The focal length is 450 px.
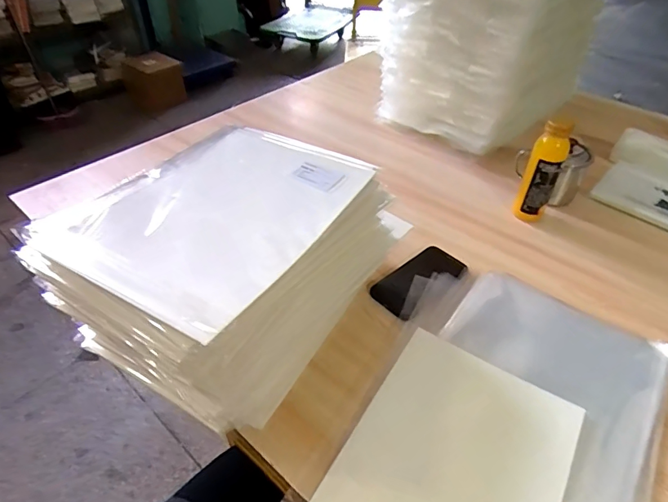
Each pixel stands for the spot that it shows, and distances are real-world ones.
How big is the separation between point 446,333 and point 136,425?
1068 millimetres

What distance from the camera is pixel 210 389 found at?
0.396m

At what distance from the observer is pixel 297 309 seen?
18.80 inches

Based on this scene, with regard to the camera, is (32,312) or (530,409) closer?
(530,409)

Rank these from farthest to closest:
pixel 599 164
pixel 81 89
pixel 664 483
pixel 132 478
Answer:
pixel 81 89 → pixel 132 478 → pixel 599 164 → pixel 664 483

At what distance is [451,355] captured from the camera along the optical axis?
545 millimetres

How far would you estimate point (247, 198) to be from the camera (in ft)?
1.909

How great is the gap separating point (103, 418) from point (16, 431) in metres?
0.227

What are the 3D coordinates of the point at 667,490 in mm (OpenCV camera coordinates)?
(334, 240, 448)

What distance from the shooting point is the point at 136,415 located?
4.247ft

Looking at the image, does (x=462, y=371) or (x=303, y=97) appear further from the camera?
(x=303, y=97)

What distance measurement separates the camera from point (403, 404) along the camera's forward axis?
0.508 meters

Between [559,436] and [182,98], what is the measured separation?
2.555 metres

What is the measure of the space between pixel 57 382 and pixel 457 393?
128.9cm

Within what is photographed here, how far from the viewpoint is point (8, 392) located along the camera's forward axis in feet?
4.330

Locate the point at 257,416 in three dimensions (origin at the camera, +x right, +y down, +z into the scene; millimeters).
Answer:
(-84, 182, 491)

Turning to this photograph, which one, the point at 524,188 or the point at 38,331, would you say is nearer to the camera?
the point at 524,188

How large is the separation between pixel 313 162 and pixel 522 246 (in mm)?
365

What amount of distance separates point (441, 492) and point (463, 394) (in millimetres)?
109

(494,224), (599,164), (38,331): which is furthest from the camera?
(38,331)

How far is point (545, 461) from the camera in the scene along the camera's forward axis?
46.1 cm

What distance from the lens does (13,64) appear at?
1.754 metres

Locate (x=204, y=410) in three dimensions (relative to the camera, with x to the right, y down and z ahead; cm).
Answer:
(-12.2, 15.0, 42.0)
